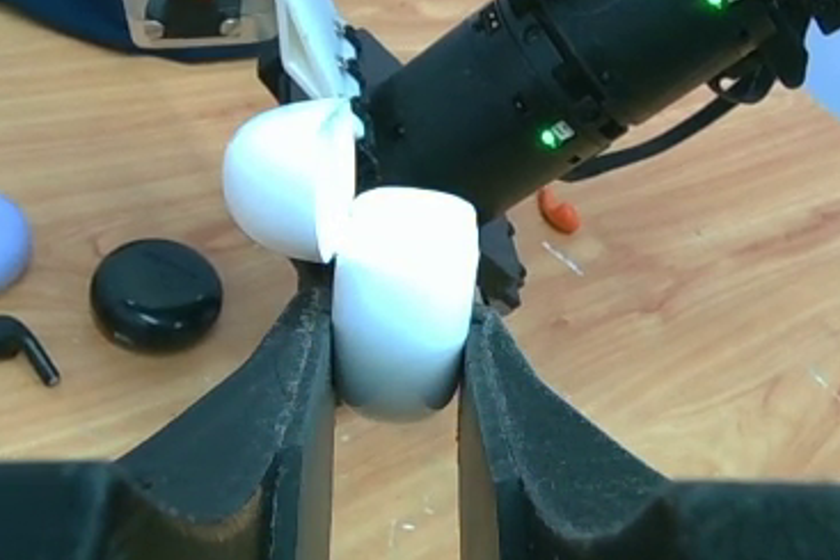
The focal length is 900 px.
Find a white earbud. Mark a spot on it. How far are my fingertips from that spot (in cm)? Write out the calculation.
Where the fingertips would meet: pixel (398, 322), depth ≈ 14.9 cm
White earbud: pixel (406, 266), depth ≈ 11.9 cm
Ahead = object depth - fingertip depth = 11.9 - 14.9 = -3.0 cm
Right of the fingertips ≈ 0.1 cm
Down from the fingertips ≈ -1.1 cm
Total distance = √(ahead² + right² + down²) = √((-3.0)² + 0.1² + (-1.1)²) = 3.2 cm
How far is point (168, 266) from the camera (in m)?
0.341
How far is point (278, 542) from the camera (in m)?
0.087
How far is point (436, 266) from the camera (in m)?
0.120
